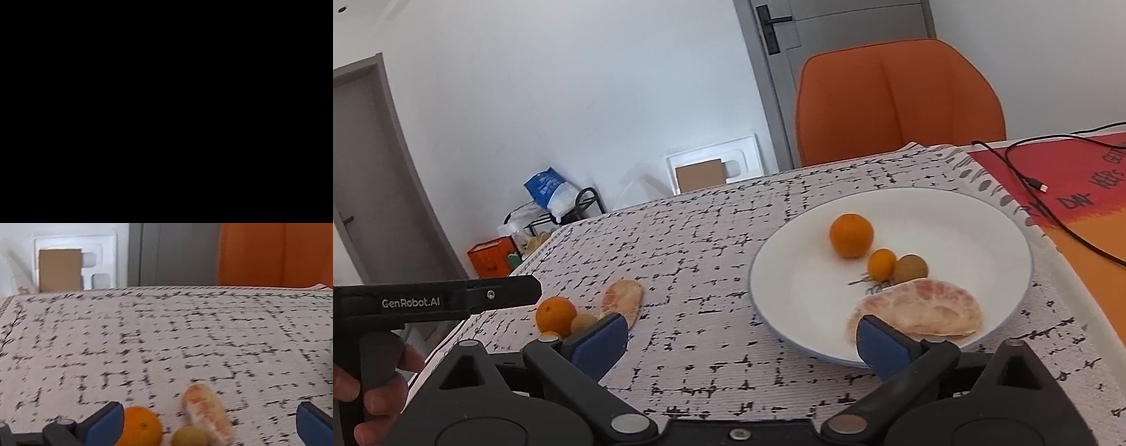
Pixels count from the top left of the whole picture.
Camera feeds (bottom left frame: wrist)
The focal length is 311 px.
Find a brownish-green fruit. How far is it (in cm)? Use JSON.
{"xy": [189, 441], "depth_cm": 22.7}
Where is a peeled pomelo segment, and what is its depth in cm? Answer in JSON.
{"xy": [207, 420], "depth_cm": 24.7}
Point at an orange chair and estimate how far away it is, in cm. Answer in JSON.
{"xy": [286, 246], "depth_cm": 85.7}
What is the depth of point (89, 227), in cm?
149.6
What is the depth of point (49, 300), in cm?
42.5
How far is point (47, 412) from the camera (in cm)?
24.1
